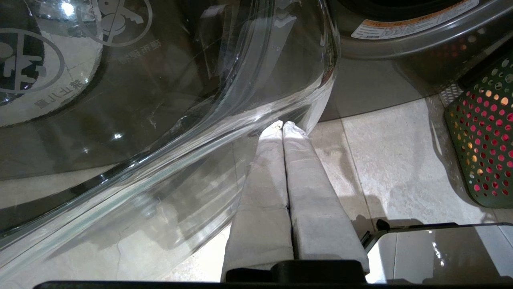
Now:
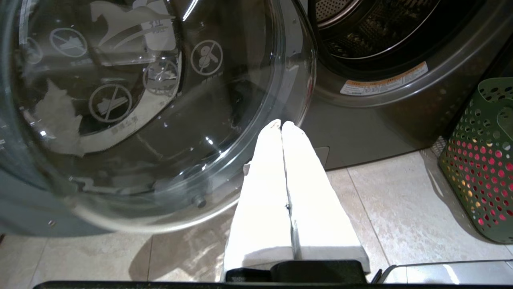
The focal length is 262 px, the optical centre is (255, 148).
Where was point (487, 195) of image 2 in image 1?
[496, 166]
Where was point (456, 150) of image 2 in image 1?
[472, 107]
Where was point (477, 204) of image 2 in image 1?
[480, 171]
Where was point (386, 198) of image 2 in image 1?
[381, 156]
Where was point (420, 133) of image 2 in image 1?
[434, 81]
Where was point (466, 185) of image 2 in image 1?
[473, 149]
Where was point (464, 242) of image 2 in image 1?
[453, 207]
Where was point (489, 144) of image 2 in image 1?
out of view
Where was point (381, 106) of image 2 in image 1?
[401, 56]
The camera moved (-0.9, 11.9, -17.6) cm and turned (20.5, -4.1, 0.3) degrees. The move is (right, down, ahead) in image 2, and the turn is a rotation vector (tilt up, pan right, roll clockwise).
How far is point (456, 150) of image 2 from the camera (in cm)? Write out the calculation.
Same point in image 1: (472, 107)
Lens distortion: small
Without the rotation = (472, 107) rotated by (-20.5, 4.1, -0.3) degrees = (508, 201)
Shift in x = 508 - 456 = 52 px
Pixels from centre = 508 - 255 = 253 px
Depth = (focal length · move right - pixels from centre · move ahead) / shift = (262 · (-0.9) - 253 · (-17.6)) / 52 = (-235.8 - (-4452.8)) / 52 = 4217 / 52 = 81.1 cm
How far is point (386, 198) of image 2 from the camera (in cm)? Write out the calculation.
Same point in image 1: (381, 156)
Lens distortion: small
Without the rotation = (381, 156) rotated by (-20.5, 4.1, -0.3) degrees = (417, 257)
Shift in y = 257 - 198 = 59 px
Pixels from centre = 257 - 148 = 109 px
Depth = (focal length · move down - pixels from centre · move ahead) / shift = (262 · 11.9 - 109 · (-17.6)) / 59 = (3117.8 - (-1918.4)) / 59 = 5036.2 / 59 = 85.4 cm
